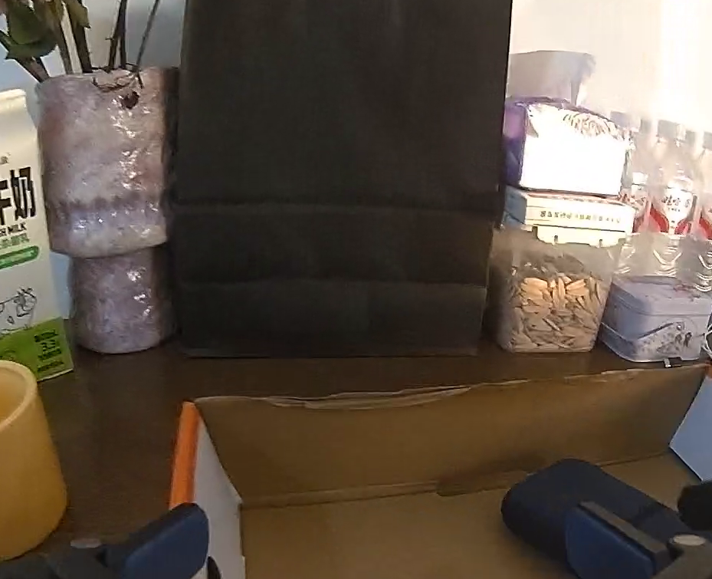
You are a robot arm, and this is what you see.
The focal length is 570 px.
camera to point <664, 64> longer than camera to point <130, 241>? yes
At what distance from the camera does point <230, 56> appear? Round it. about 16 in
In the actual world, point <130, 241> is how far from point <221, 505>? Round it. about 10 in
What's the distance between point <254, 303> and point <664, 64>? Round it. about 20 in
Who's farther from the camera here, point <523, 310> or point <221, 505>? point <523, 310>
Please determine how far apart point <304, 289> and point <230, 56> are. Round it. about 8 in
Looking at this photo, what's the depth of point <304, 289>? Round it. about 18 in
